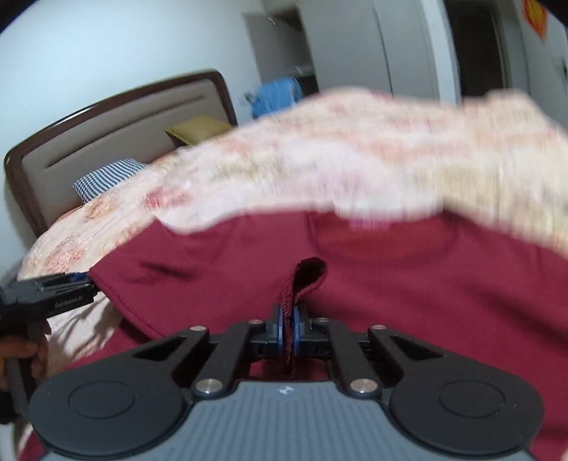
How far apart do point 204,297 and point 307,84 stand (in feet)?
10.17

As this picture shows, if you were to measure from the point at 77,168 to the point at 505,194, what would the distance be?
5.937 ft

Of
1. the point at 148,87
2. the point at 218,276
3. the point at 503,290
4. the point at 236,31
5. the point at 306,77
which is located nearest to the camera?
the point at 503,290

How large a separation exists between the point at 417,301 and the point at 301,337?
0.12 meters

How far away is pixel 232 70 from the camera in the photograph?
2.13m

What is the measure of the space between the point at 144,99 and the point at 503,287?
1977mm

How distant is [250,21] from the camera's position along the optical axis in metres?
2.10

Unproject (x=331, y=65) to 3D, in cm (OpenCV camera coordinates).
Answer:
(46.9, -186.7, 226.9)

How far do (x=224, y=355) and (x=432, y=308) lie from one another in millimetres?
155

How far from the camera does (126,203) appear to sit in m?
0.62

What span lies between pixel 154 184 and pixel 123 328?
61.4cm

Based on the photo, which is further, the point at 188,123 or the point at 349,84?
the point at 349,84

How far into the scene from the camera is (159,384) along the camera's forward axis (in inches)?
2.08

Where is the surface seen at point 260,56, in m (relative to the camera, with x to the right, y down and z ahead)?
(-0.289, -2.051, 2.330)

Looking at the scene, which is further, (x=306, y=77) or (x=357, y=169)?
(x=306, y=77)

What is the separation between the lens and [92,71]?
1153mm

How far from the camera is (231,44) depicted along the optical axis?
2.02 meters

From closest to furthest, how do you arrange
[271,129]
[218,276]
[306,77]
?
[218,276], [271,129], [306,77]

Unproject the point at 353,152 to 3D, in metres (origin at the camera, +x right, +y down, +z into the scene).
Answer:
(0.150, -0.205, 0.550)

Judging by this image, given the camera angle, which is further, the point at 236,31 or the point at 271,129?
the point at 236,31

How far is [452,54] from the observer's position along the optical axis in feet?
5.17

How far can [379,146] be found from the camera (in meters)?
0.56

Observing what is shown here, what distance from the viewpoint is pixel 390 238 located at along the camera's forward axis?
0.839 ft
